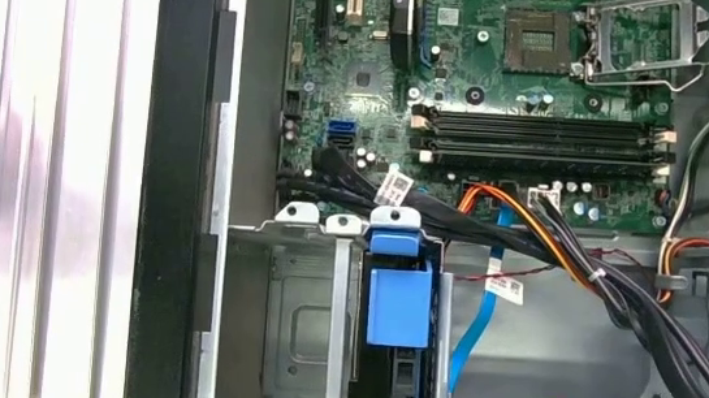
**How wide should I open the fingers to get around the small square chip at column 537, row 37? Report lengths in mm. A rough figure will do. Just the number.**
41

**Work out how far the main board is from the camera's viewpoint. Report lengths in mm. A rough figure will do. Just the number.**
326

